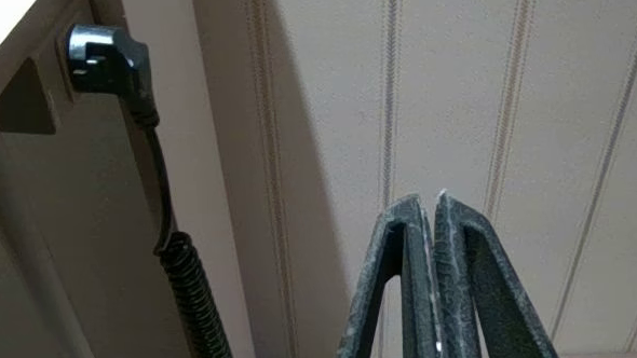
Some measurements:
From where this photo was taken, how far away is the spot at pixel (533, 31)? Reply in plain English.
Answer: The camera sees the spot at pixel (533, 31) at a depth of 685 mm.
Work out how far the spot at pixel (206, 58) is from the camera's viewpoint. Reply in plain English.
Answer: The distance between the lens and the spot at pixel (206, 58) is 716 mm.
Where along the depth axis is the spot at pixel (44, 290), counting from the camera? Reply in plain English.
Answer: The camera is separated from the spot at pixel (44, 290) by 422 mm.
